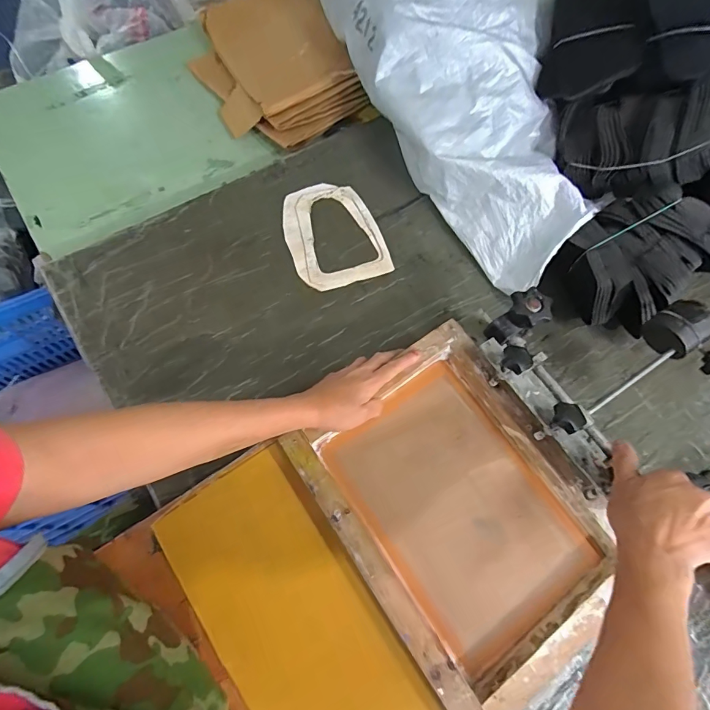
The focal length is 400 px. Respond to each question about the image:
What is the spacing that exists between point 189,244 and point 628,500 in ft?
2.088

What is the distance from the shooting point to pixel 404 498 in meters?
0.477

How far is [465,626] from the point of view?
0.425 metres

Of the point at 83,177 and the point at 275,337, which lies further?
the point at 83,177

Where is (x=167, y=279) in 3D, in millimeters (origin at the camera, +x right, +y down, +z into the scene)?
(-282, -111, 600)

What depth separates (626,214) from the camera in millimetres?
624

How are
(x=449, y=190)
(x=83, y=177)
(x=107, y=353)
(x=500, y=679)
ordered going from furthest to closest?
(x=83, y=177) → (x=449, y=190) → (x=107, y=353) → (x=500, y=679)

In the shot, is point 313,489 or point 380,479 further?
point 380,479

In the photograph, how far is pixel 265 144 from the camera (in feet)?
2.607

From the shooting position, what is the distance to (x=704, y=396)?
0.614 metres

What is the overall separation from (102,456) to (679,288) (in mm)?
689

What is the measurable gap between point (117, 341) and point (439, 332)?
0.443m

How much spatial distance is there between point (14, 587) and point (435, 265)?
62.0 centimetres

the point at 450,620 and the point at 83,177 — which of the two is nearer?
the point at 450,620

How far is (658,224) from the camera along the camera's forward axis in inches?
23.57

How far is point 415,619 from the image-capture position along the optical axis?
0.402 meters

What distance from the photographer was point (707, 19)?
1.797 ft

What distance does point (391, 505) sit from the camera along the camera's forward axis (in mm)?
474

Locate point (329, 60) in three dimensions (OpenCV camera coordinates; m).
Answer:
(-0.051, -0.562, 0.803)

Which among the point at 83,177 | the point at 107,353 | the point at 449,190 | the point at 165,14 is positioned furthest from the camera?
the point at 165,14

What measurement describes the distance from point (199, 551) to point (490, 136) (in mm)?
697

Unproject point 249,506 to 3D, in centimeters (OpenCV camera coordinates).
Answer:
(-12.3, 17.7, 45.4)

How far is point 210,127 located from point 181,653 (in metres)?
0.861
